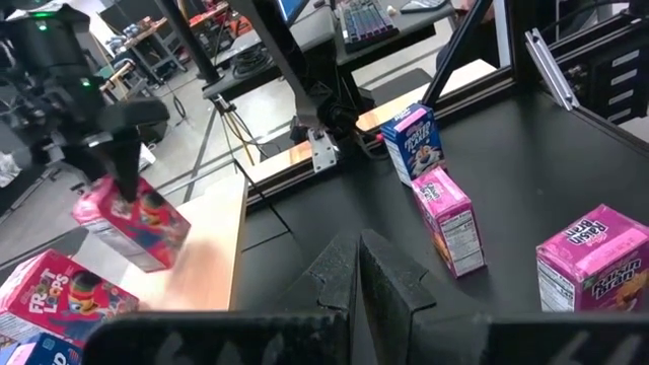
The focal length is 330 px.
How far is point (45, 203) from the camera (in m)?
3.892
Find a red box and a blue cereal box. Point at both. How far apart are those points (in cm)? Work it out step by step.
Red box: at (140, 227), depth ~ 37.9 cm
Blue cereal box: at (411, 133), depth ~ 49.0 cm
Offset across the image ~ 36.5 cm
Depth offset = 49.0 - 37.9 = 11.1 cm
Total distance = sqrt(offset across the image**2 + depth offset**2) = sqrt(36.5**2 + 11.1**2) = 38.2 cm
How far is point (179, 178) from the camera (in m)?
3.001
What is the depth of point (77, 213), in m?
0.340
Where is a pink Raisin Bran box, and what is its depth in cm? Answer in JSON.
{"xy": [593, 258], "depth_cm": 24.8}
